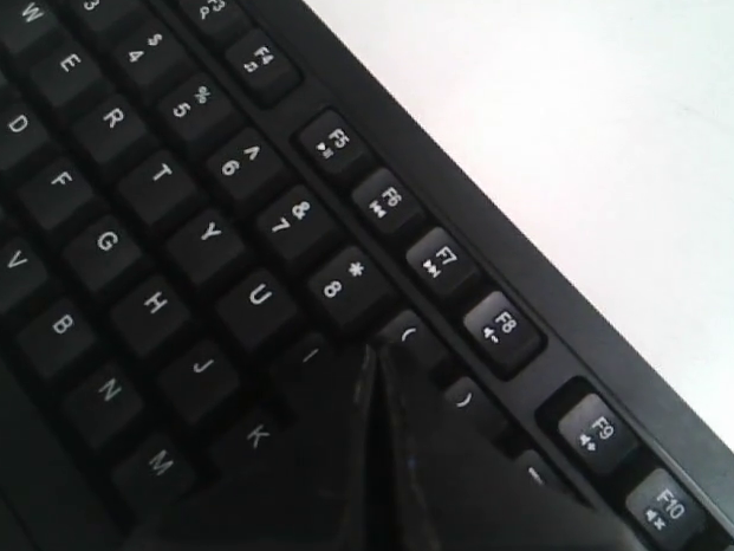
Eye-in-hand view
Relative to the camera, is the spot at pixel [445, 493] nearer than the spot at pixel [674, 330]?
Yes
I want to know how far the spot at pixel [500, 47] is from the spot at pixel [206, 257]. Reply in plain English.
Straight-line distance, the spot at pixel [500, 47] to the spot at pixel [206, 257]: 4.0 inches.
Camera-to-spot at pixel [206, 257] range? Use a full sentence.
The distance from the camera to the spot at pixel [206, 257] is 5.2 inches.
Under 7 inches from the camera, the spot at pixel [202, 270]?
Yes
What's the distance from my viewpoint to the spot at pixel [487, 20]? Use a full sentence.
The spot at pixel [487, 20] is at a depth of 6.5 inches.
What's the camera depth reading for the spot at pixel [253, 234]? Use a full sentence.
Relative to the camera, the spot at pixel [253, 234] sits at a depth of 5.3 inches.
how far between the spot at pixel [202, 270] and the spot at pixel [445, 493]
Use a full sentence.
The estimated distance from the spot at pixel [445, 493] to the spot at pixel [202, 270] is 3.4 inches.
